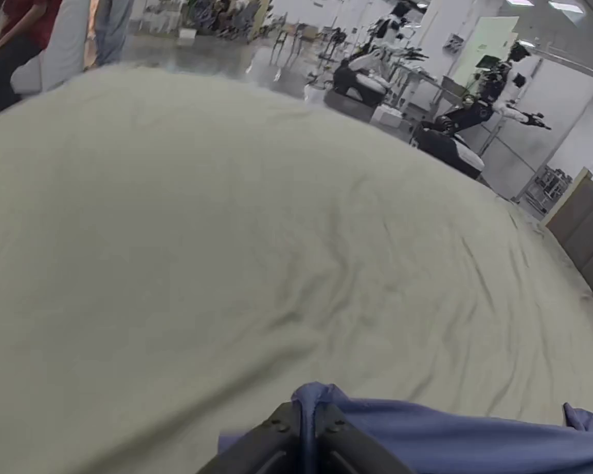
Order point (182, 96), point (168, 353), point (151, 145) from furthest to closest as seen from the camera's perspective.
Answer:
point (182, 96) → point (151, 145) → point (168, 353)

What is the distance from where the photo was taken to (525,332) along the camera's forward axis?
38.8cm

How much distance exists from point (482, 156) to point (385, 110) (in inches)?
53.07

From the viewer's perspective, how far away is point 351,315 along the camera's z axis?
11.42 inches

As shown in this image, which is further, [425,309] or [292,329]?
[425,309]

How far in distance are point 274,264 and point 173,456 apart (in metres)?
0.211

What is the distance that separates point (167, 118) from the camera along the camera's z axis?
0.519 metres

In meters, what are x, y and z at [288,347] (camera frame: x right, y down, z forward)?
(-0.008, 0.095, 0.239)

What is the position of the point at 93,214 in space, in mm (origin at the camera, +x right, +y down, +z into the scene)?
(-228, -33, 281)

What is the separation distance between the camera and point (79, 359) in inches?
6.61

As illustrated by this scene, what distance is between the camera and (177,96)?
0.632 metres

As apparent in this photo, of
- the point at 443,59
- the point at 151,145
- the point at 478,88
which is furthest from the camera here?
the point at 443,59

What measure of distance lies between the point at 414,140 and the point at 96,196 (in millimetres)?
2861

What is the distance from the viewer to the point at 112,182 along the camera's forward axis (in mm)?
331

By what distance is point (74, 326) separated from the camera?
0.186 m

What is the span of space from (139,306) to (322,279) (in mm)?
190

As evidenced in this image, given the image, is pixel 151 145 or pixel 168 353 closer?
pixel 168 353

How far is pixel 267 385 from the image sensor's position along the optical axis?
0.206 metres

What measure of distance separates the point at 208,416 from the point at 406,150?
3.090 feet

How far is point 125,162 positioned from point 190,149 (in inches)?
4.29

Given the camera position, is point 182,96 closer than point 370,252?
No

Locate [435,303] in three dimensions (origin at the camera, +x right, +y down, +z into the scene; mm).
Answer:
(187, 86, 354)

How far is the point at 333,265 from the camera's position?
0.340m
